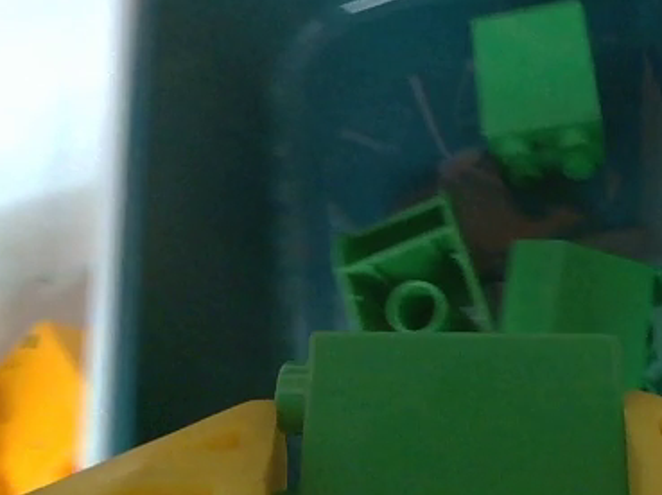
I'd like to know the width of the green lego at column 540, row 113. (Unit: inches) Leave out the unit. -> 1.3
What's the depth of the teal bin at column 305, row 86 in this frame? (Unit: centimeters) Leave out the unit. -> 24.9
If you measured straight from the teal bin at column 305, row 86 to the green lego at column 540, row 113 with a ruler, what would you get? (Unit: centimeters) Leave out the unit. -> 9.5
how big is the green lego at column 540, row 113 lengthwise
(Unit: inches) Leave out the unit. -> 1.8
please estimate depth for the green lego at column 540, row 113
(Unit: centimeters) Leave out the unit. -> 19.0
